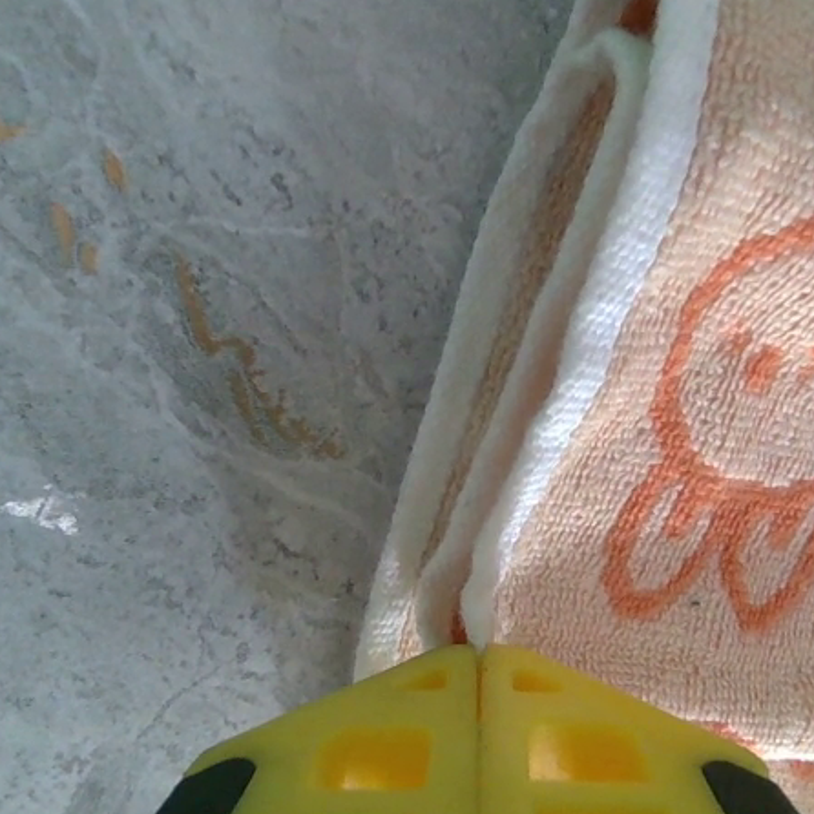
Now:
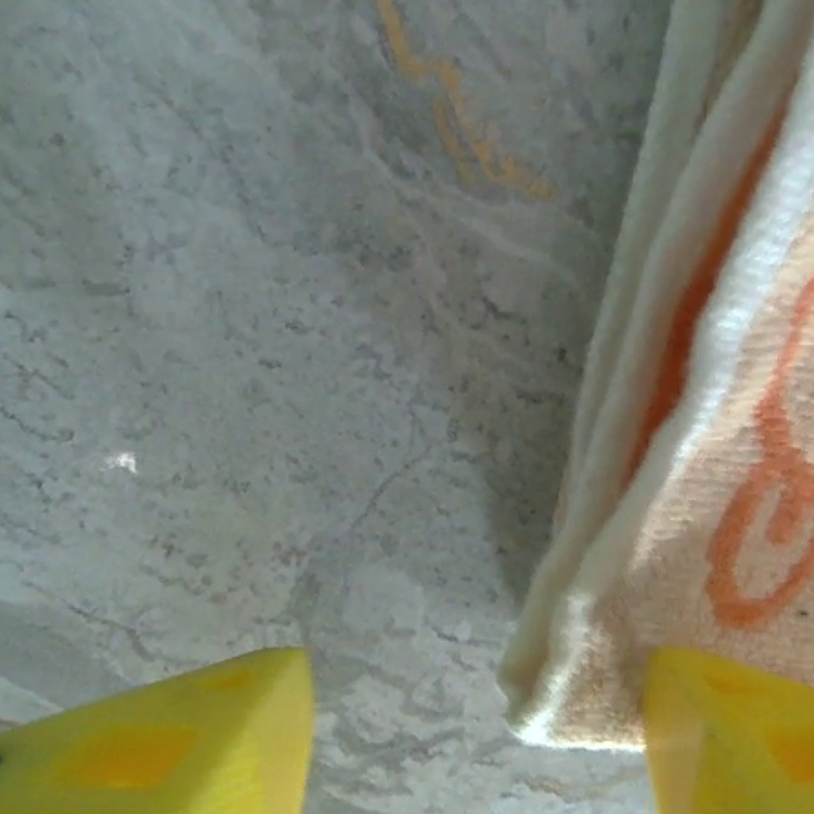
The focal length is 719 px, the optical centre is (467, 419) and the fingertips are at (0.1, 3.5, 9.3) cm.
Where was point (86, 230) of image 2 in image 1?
out of view
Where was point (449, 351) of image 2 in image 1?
[240, 584]
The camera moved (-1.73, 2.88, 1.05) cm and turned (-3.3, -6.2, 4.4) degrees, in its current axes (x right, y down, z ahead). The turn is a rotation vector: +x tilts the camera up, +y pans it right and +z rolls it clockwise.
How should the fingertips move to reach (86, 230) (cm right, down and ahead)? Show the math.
Same point in image 1: out of view, so can't triangulate
Depth ~ 8.4 cm
Right of the camera = (x - centre x) * depth / focal length = (86 - 467) * 8.4 / 719 = -4.5 cm
Down from the camera = (y - centre y) * depth / focal length = (230 - 419) * 8.4 / 719 = -2.2 cm
Offset = (right, down, depth) - fingertips = (-4.5, -2.2, 8.4) - (0.1, 3.5, 9.3) = (-4.6, -5.7, -0.9) cm
Between the fingers? no
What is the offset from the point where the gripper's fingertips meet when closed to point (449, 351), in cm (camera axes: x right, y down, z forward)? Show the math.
Same point in image 1: (240, 584)
Lens distortion: small
Corrected for the turn = (240, 584) rotated by (3.3, 6.2, -4.4) degrees = (336, 550)
Disparity in y = 550 - 351 = 199 px
Pixels from centre = 550 - 419 = 131 px
Depth = (focal length * move down - pixels from centre * move ahead) / disparity = (719 * 2.88 - 131 * 1.05) / 199 = (2070.72 - 137.55) / 199 = 1933.17 / 199 = 9.7 cm
Right of the camera = (x - centre x) * depth / focal length = (449 - 467) * 9.7 / 719 = -0.2 cm
Down from the camera = (y - centre y) * depth / focal length = (351 - 419) * 9.7 / 719 = -0.9 cm
Offset = (right, down, depth) - fingertips = (-0.2, -0.9, 9.7) - (0.1, 3.5, 9.3) = (-0.3, -4.4, 0.4) cm
Between the fingers? no
